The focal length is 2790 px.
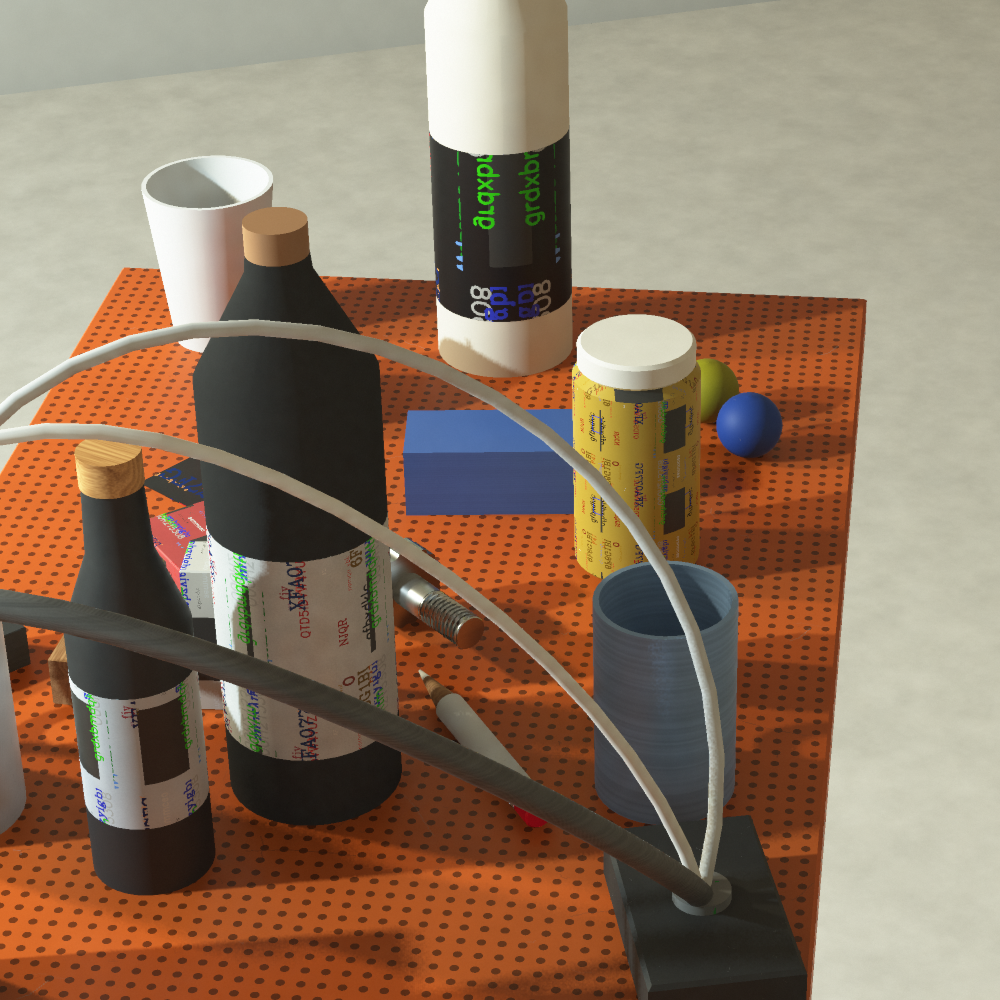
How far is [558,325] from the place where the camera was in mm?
1790

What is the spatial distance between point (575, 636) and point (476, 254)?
0.321 metres

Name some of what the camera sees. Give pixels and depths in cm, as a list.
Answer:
- bottle [294, 549]: 130.8 cm

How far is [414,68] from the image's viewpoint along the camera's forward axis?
13.534ft

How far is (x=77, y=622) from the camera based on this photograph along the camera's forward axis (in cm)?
110.0

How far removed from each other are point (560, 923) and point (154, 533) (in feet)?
1.279

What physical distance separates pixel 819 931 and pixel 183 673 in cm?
122.3

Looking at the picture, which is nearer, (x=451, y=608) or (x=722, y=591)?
(x=722, y=591)

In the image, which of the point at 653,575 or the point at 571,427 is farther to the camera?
the point at 571,427

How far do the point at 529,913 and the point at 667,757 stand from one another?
0.342 feet

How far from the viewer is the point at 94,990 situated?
1289 millimetres

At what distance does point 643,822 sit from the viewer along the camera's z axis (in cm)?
138.5

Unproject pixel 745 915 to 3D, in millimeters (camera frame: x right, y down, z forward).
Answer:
(112, 190, 1277)

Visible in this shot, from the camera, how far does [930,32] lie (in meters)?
4.192

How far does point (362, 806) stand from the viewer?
1395mm

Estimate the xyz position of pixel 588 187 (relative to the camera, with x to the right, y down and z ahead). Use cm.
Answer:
(11.9, -42.0, 374.6)

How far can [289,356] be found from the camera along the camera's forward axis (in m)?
1.271
